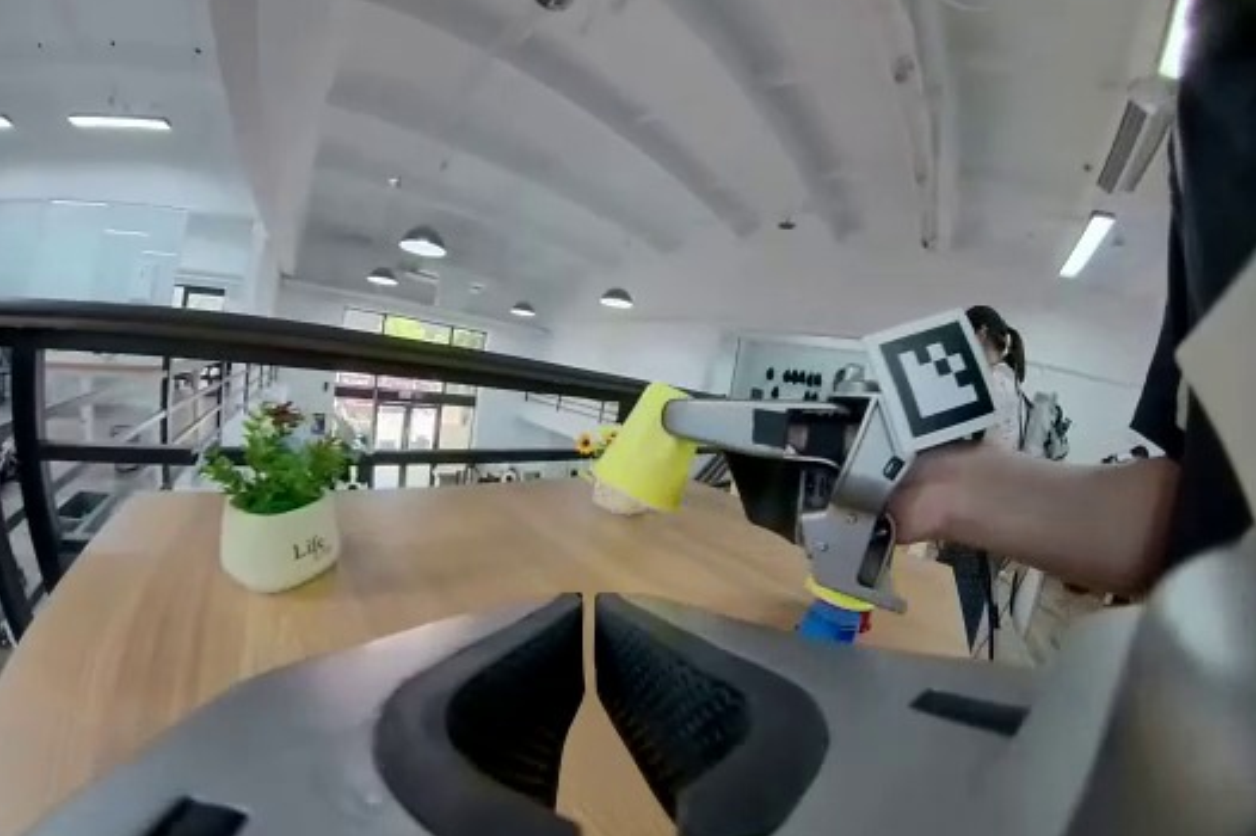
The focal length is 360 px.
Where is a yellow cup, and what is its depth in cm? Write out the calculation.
Position in the image: (645, 459)
Edges: (622, 426), (692, 463)
Size in the image = √((692 - 622)² + (463 - 426)²) = 79 px
Real size ≈ 5.4 cm
Distance from the camera = focal length × real size / size in the image = 360 × 5.4 / 79 = 24.6 cm
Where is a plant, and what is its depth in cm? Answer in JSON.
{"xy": [282, 478], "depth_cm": 28.1}
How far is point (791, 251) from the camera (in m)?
4.549
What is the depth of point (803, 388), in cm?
578.9
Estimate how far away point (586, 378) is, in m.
0.953
